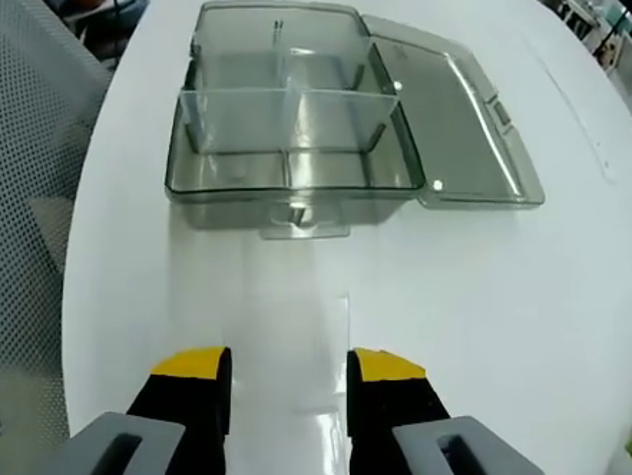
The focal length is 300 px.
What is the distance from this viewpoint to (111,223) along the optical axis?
0.145m

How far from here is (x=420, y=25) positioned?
0.273 metres

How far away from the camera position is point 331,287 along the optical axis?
158 millimetres

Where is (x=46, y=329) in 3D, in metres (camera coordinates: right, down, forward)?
(-0.155, 0.059, 0.120)

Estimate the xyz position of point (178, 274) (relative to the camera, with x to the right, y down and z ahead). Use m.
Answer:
(-0.070, 0.020, 0.145)

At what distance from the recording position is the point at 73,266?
132 millimetres

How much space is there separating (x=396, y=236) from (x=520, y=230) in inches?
4.47

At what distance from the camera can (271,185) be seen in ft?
0.557

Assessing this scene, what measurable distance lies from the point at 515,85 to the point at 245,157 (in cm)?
32.7

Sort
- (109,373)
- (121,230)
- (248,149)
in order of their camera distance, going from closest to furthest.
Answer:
(109,373), (121,230), (248,149)

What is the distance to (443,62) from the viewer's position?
208 mm

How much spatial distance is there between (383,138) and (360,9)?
21.4 centimetres

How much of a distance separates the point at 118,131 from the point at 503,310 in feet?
0.937

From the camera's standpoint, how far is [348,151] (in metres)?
0.186

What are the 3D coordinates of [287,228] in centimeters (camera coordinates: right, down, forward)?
(-1.5, -0.5, 16.3)

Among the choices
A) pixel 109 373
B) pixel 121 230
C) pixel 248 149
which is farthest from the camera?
pixel 248 149

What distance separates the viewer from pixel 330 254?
16.3cm

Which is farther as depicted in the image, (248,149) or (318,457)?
(248,149)

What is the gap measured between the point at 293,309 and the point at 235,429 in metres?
0.070

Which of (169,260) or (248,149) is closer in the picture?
(169,260)

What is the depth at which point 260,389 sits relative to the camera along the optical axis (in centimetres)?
13.4

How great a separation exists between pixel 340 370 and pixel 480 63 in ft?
1.116

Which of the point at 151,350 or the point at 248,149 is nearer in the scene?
the point at 151,350
